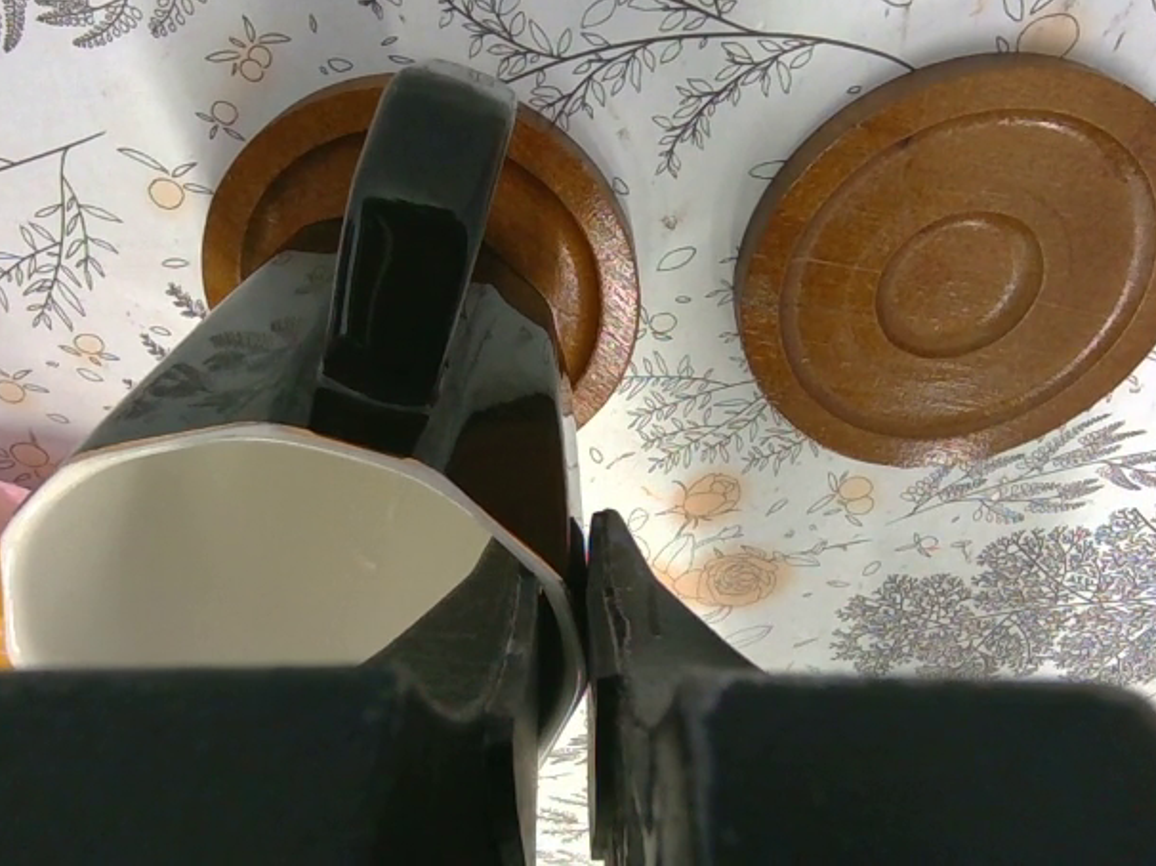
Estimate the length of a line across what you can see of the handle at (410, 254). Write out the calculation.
Actual span ≈ 1.6 cm
Edge pixels: (342, 235), (470, 271)
Span in the image = √((470 - 342)² + (271 - 235)²) = 133 px
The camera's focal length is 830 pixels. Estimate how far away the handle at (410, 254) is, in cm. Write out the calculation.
Depth = focal length × actual span / span in the image = 830 × 1.6 / 133 = 10.0 cm
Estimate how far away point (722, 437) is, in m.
0.244
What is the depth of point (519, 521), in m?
0.115
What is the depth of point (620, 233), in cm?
19.6
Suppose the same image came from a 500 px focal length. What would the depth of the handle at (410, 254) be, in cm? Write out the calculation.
Depth = focal length × actual span / span in the image = 500 × 1.6 / 133 = 6.0 cm
